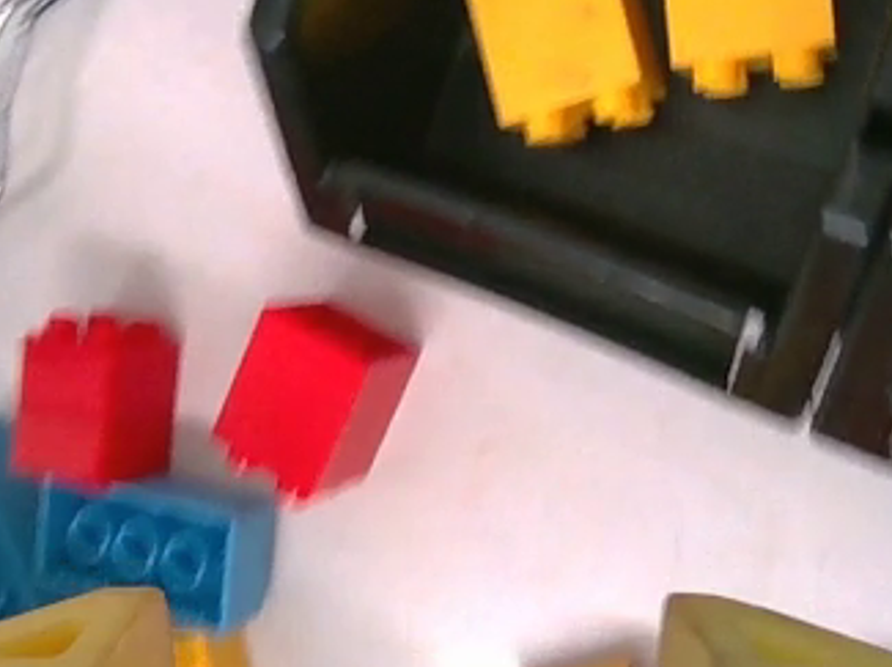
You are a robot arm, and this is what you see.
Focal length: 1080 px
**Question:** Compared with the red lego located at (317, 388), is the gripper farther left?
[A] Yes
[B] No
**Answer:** B

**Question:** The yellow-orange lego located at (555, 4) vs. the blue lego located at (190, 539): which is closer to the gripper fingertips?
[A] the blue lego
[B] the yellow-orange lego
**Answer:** B

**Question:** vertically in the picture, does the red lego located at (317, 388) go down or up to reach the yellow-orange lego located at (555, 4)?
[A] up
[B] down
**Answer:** A

